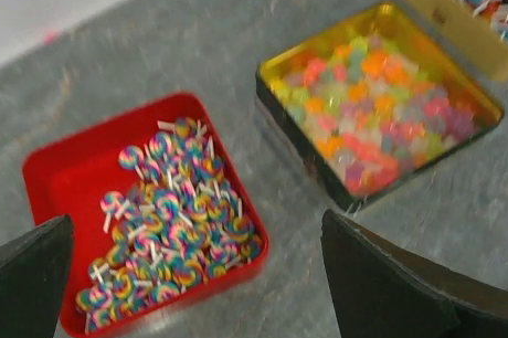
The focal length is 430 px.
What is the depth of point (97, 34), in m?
0.541
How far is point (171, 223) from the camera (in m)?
0.408
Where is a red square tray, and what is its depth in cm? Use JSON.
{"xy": [67, 181], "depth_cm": 45.8}
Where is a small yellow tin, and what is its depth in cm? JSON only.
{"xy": [437, 20], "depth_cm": 48.2}
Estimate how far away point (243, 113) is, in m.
0.474
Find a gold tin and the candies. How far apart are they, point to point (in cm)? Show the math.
Gold tin: at (296, 148), depth ≈ 43.0 cm
Candies: at (167, 224), depth ≈ 40.8 cm
Offset in the image plane ≈ 14.6 cm
Depth offset = 43.0 - 40.8 = 2.2 cm
Total distance = sqrt(offset in the image plane^2 + depth offset^2) = sqrt(14.6^2 + 2.2^2) = 14.8 cm
